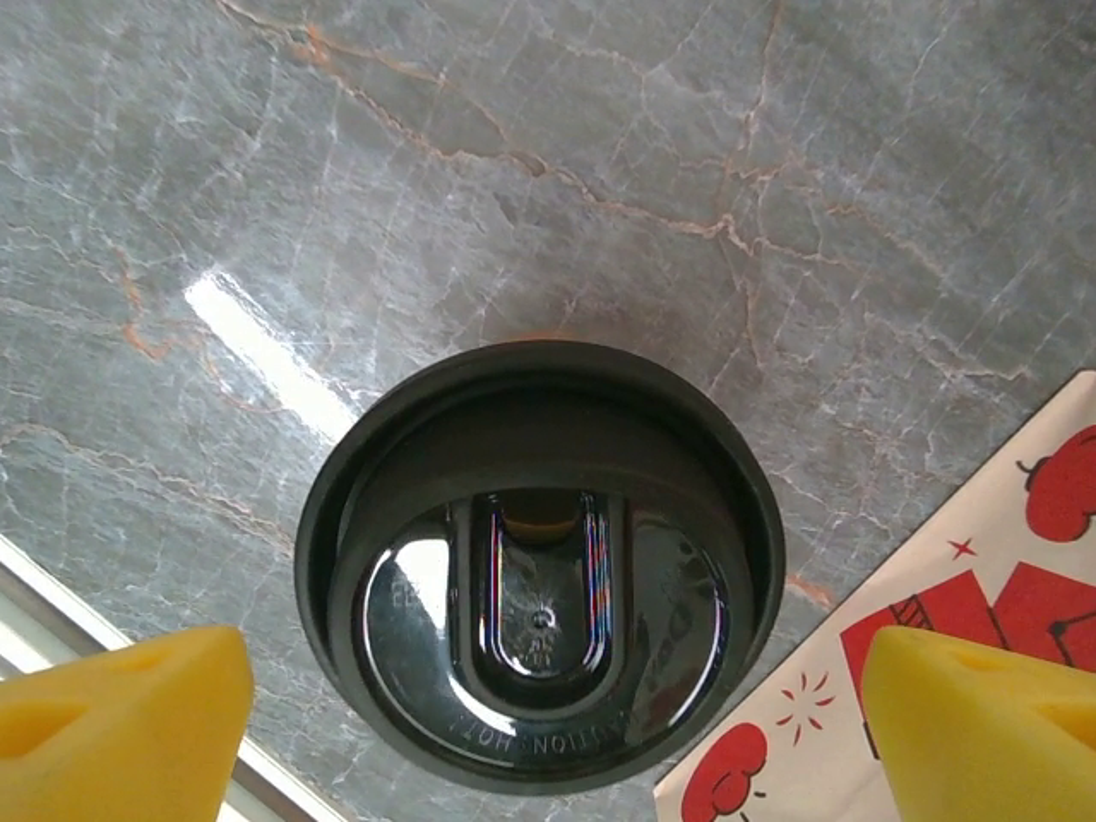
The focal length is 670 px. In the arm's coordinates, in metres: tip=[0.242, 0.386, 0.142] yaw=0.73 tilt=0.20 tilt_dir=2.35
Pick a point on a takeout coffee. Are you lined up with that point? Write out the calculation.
Takeout coffee: at (540, 565)
Where the gripper would land: (558, 590)
Offset right in the picture ≈ -0.003 m
Offset up in the picture ≈ 0.004 m
Picture right, in the arm's axes = (cos(yaw), sin(yaw)) = (cos(0.73), sin(0.73)) = (0.745, 0.667)
Picture up, in the arm's axes = (-sin(yaw), cos(yaw)) = (-0.667, 0.745)
Move = offset right × picture right + offset up × picture up = -0.003 × (0.745, 0.667) + 0.004 × (-0.667, 0.745) = (-0.005, 0.001) m
Target = tip + move = (0.242, 0.386) + (-0.005, 0.001) = (0.237, 0.387) m
Length of the move = √((-0.005)² + 0.001²) = 0.005 m
Lined up (within 0.02 m)? 0.005 < 0.02, so yes
